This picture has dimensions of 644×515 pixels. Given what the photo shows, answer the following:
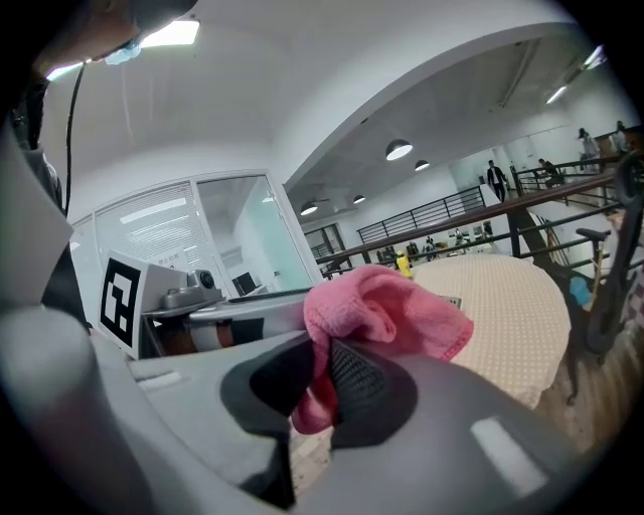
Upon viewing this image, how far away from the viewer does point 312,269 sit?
2.09 meters

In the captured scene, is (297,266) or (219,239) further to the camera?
(297,266)

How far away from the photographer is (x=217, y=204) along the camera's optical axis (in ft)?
4.96

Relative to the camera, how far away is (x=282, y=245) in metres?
2.09

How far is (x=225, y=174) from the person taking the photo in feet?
5.06

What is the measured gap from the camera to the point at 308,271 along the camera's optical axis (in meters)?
2.06

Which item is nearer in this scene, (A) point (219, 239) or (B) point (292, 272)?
(A) point (219, 239)

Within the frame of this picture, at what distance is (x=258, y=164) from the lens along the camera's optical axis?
6.019 feet

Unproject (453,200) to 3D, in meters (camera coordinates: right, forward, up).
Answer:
(5.261, 4.826, 2.299)

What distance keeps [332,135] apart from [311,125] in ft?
1.16

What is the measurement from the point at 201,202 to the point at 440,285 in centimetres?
219.0

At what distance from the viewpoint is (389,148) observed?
2.27m

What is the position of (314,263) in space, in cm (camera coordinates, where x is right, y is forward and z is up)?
(-11.8, 212.3, -7.7)

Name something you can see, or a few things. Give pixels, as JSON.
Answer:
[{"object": "cloth", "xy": [387, 308]}]

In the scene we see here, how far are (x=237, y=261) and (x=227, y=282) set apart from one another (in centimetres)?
31.1

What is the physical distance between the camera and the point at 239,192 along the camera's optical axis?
171.3 cm

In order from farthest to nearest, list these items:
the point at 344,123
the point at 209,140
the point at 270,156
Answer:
the point at 270,156 → the point at 209,140 → the point at 344,123

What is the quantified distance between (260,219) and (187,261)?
100.0cm
